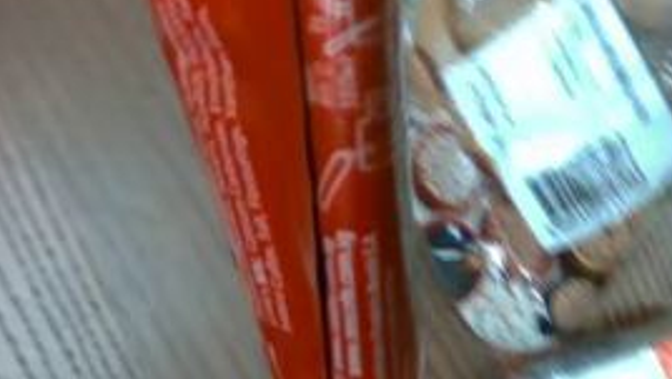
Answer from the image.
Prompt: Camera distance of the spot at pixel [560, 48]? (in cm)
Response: The camera is 17.9 cm from the spot at pixel [560, 48].

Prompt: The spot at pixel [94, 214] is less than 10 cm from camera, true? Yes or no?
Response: no

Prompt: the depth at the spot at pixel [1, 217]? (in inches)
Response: About 9.2 in from the camera.

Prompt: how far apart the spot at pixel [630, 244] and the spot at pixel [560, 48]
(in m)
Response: 0.059 m or so.

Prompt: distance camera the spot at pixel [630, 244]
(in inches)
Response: 8.1 in from the camera.

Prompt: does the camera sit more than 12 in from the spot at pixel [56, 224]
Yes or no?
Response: no

